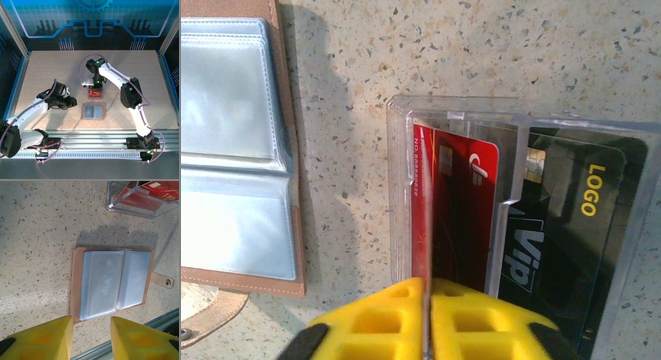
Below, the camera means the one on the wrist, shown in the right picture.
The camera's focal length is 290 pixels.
[request] In gripper coordinates, how is the black card at pixel (571, 240) offset from the fingertips (centimeters)? Digits only. Positive means right and down and forward.
[reply] [+4.5, -1.6, +0.6]
[request] Compute the distance along the gripper's forward axis from the finger tips to the card holder at pixel (233, 151). Report lengths in centimeters. Digits only.
[reply] 6.7
[request] how much to nudge the hand left or right for the card holder at pixel (233, 151)
Report lengths in centimeters. Digits only. Use signs: + is right.
[reply] -9.4
